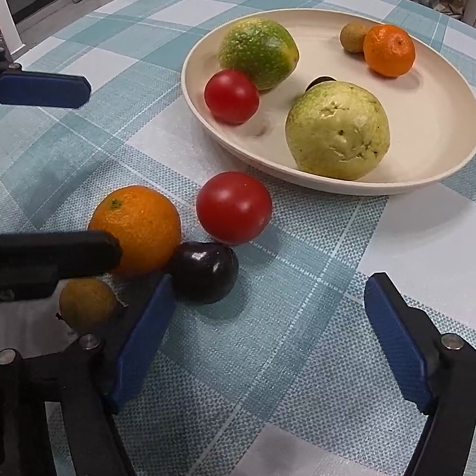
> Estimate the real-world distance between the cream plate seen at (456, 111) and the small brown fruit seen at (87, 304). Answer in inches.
9 inches
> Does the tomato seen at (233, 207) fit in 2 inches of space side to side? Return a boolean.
True
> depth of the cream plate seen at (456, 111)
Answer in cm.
18 centimetres
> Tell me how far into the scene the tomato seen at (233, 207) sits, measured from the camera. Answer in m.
0.12 metres
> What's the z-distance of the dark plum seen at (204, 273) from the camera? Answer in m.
0.11 metres
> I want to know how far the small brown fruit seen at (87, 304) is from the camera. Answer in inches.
4 inches
